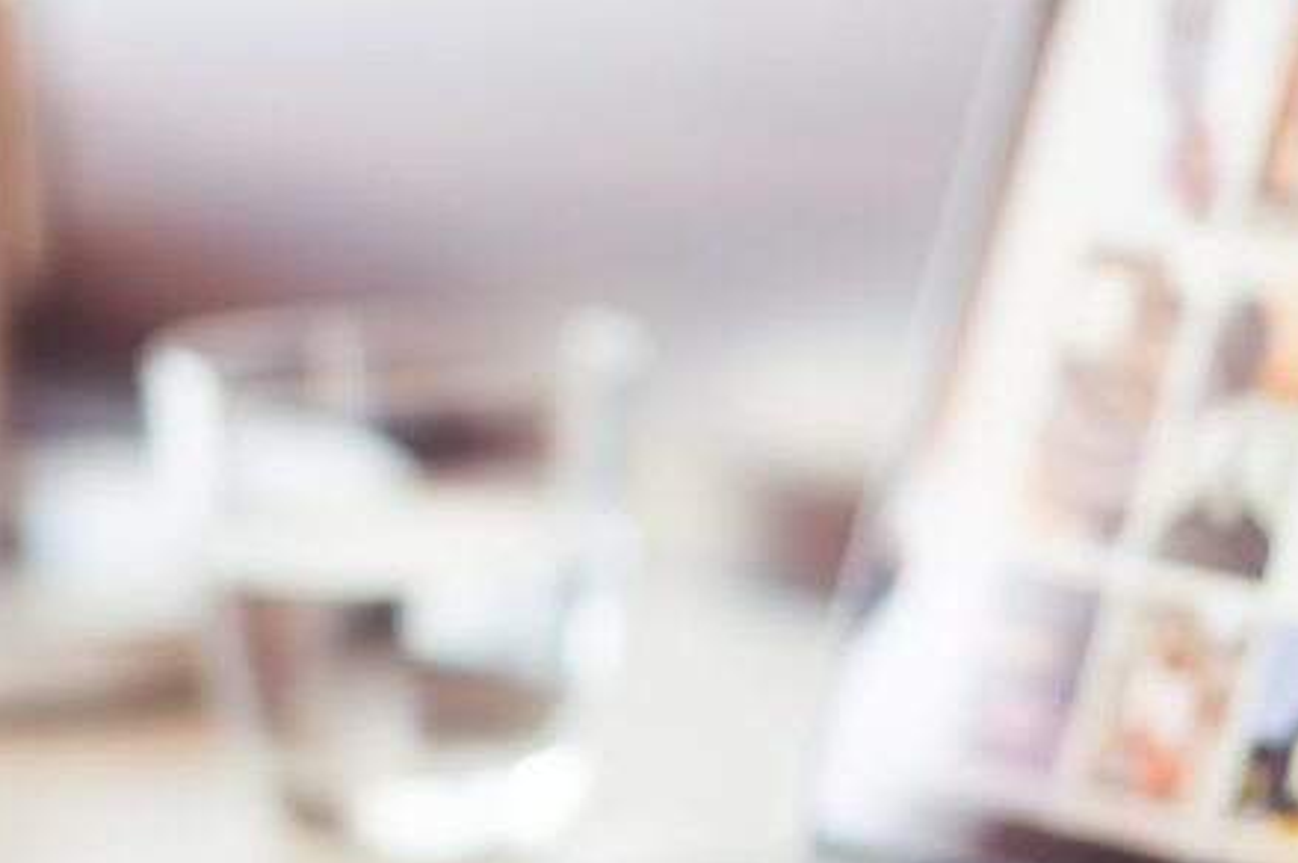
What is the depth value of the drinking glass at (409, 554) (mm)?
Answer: It's 1061mm away.
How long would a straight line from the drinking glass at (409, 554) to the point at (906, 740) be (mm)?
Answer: My estimate is 118mm.
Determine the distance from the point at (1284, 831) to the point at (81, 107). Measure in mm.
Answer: approx 634mm
